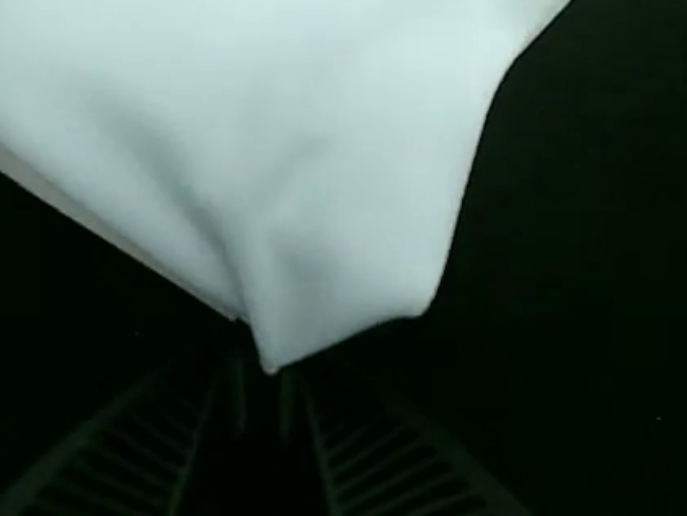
* **closer to viewer the point at column 681, row 363 vs the point at column 85, row 513:** point at column 85, row 513
* **camera range to the point at column 338, row 82 (inches):** 5.1
* **the point at column 469, row 92 observed depth (inches):** 5.1
* **the point at column 580, row 57 depth from viewpoint (inches):** 5.0
* **sensor-to-point at column 434, row 36 distance (inches):** 5.0
* **range the point at column 469, row 92 to the point at column 338, row 82 (inches):** 0.9
